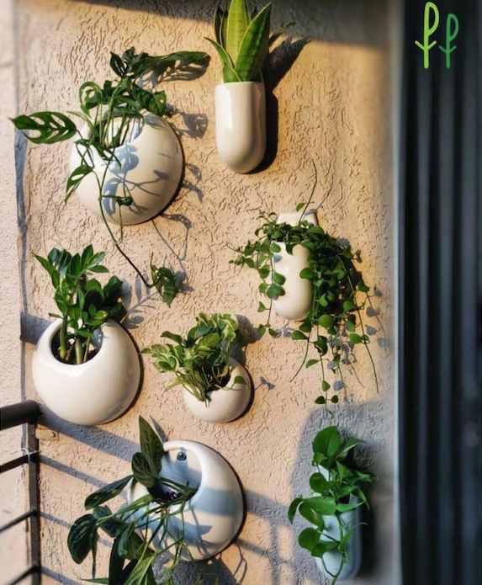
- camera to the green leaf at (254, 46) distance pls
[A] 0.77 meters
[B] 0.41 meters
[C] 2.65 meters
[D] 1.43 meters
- [D]
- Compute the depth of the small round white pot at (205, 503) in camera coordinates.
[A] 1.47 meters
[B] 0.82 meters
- [A]
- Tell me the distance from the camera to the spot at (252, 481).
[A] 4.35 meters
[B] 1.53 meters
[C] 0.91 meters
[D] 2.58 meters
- [B]
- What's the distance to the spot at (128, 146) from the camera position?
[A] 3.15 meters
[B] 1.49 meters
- [B]
